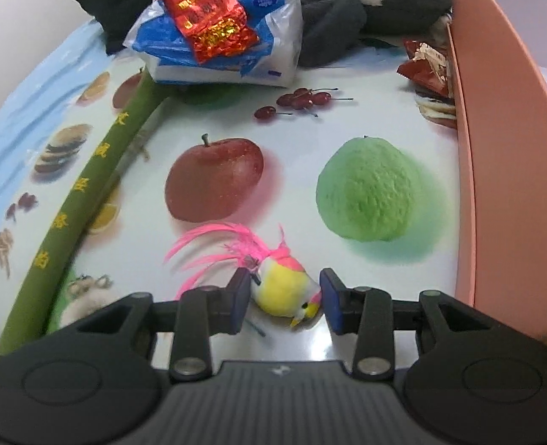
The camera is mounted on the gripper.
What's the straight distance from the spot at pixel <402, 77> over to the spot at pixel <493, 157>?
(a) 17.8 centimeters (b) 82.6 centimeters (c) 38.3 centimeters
(a) 17.8 centimeters
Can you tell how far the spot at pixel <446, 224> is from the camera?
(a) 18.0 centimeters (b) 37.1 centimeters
(a) 18.0 centimeters
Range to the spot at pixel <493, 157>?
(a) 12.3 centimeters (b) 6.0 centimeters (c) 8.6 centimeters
(a) 12.3 centimeters
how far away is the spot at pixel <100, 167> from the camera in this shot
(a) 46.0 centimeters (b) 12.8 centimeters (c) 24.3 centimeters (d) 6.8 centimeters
(c) 24.3 centimeters
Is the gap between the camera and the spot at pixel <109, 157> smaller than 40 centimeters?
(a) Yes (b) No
(a) Yes
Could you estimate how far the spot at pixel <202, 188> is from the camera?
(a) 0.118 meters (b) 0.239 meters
(b) 0.239 meters
